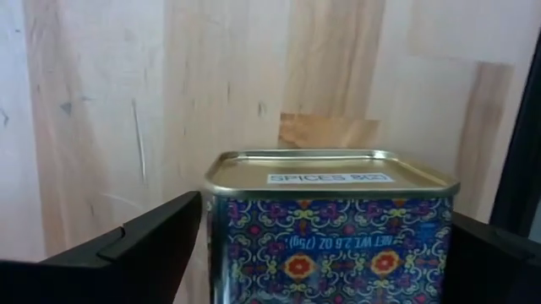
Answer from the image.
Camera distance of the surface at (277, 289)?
approx. 0.070 meters

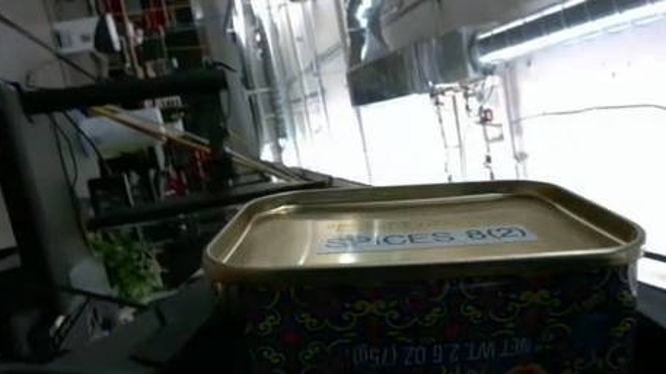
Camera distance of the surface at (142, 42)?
approx. 5.871 meters

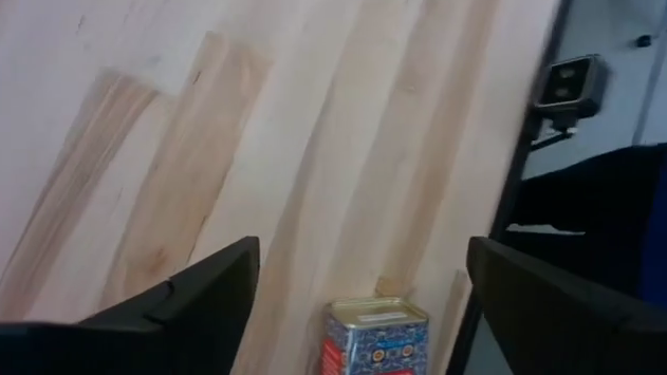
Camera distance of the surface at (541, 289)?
approx. 0.074 meters

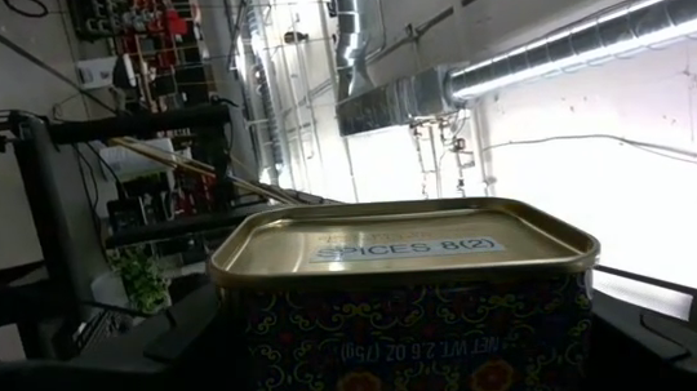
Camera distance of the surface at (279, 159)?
approx. 6.137 meters

